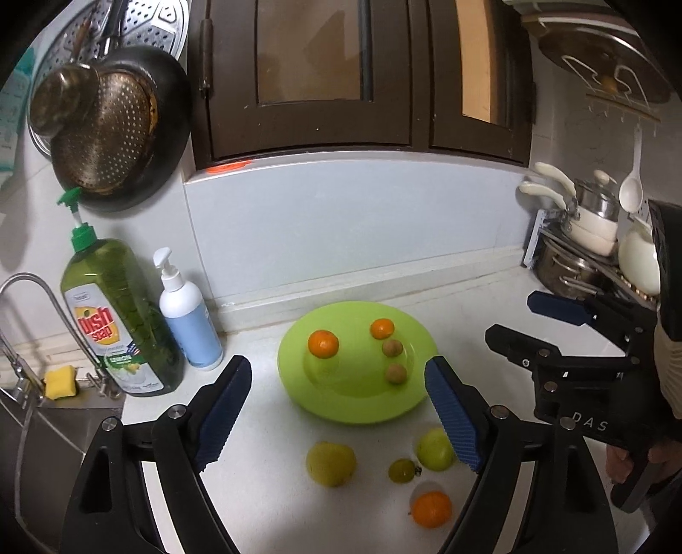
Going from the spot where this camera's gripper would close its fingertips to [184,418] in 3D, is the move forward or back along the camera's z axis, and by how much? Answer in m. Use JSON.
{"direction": "back", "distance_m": 0.063}

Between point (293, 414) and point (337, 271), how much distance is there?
0.234 m

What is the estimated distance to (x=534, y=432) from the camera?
0.186 ft

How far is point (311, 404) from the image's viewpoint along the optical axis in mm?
283

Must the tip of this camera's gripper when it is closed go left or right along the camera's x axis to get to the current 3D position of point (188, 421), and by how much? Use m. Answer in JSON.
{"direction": "left", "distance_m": 0.049}

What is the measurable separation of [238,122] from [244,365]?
359 mm

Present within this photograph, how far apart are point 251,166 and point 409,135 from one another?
28.5cm

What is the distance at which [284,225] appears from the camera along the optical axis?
35.6 cm

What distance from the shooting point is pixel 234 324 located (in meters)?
0.401

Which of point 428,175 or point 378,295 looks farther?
point 378,295

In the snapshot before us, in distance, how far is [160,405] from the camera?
0.915 feet

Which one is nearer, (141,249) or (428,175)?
(141,249)

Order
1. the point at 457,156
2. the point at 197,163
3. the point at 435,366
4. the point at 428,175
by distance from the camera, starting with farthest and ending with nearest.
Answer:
the point at 457,156, the point at 428,175, the point at 197,163, the point at 435,366

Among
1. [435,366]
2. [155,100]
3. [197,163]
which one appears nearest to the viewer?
[435,366]

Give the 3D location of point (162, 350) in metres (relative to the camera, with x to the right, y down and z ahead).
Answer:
(-0.229, 0.080, 0.281)

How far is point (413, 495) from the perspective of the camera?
0.198m

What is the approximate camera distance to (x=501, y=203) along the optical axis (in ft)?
1.506

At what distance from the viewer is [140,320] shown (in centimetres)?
24.2

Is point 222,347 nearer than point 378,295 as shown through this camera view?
Yes

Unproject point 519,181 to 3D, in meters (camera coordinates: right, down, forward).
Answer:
(0.402, -0.238, 0.442)

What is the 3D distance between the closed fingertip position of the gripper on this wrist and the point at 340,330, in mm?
269

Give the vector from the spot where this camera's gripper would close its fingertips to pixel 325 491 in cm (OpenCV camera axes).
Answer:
(-1.2, 17.1, 7.7)

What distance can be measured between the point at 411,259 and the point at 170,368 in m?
0.433

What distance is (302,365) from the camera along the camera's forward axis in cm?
33.8

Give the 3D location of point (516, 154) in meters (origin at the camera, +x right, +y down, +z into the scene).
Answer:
(0.449, -0.338, 0.479)

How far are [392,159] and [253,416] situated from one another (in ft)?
1.318
